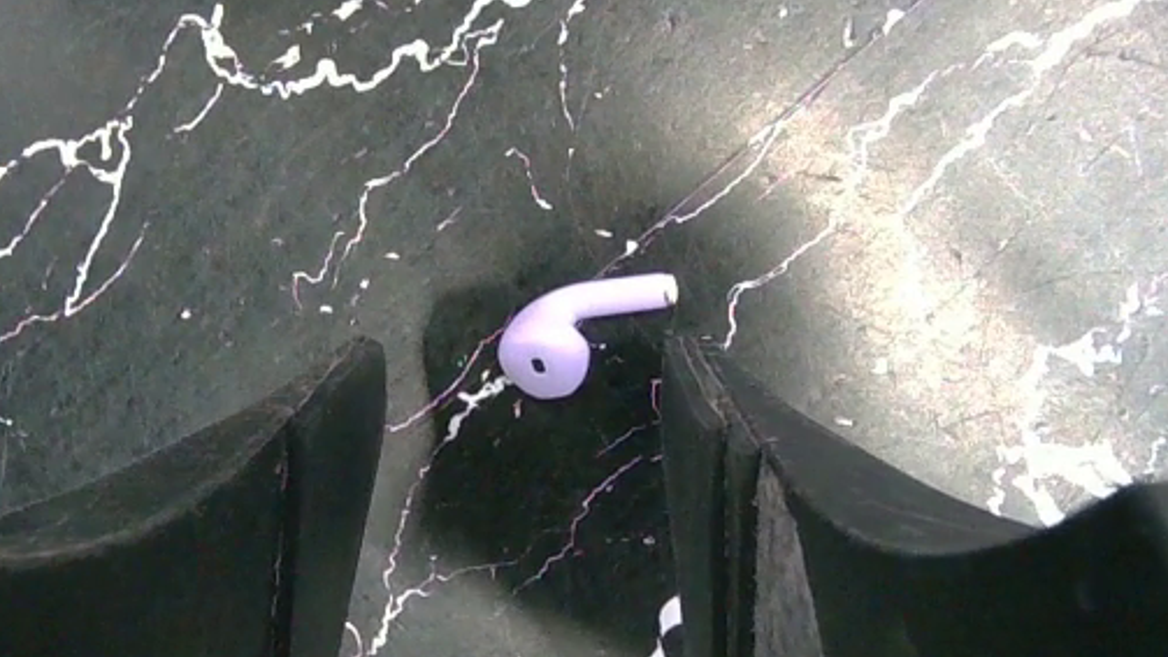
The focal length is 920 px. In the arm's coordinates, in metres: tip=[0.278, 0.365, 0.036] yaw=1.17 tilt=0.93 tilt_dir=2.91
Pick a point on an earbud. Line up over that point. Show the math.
Earbud: at (539, 351)
Spot straight below the gripper: (536, 347)
Offset right in the picture ≈ 0.000 m
Offset up in the picture ≈ -0.001 m
Picture right, in the arm's axes = (cos(yaw), sin(yaw)) = (cos(1.17), sin(1.17)) = (0.390, 0.921)
Picture up, in the arm's axes = (-sin(yaw), cos(yaw)) = (-0.921, 0.390)
Move = offset right * picture right + offset up * picture up = 0.000 * (0.390, 0.921) + (-0.001) * (-0.921, 0.390) = (0.001, 0.000) m
New position = tip + move = (0.278, 0.365) + (0.001, 0.000) = (0.279, 0.365) m
Distance to move = sqrt(0.001^2 + 0.000^2) = 0.001 m
Lined up before moving (within 0.02 m)? 0.001 < 0.02, so yes
